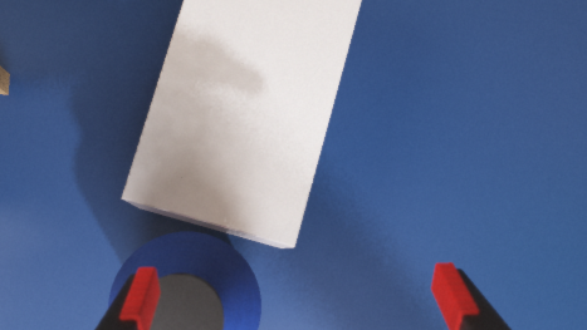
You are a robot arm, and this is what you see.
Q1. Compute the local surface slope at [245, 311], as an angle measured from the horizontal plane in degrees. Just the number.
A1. 57

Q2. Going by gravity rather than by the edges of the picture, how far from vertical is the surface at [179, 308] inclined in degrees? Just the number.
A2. 90

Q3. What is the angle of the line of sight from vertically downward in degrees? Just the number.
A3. 13

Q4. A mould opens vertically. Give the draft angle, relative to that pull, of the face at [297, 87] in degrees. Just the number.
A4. 90

